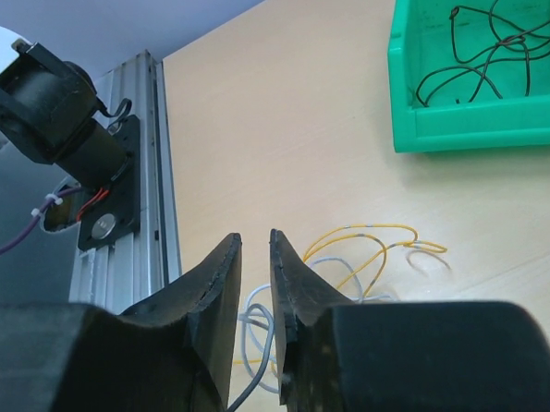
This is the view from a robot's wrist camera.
Q: Find the left/right offset of the green plastic bin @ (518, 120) relative to the tips of the gripper. [cm]
A: 15.5 to the right
Q: What's the remaining forward stroke to the green plastic bin? [cm] Leave out the unit.
A: 9.0
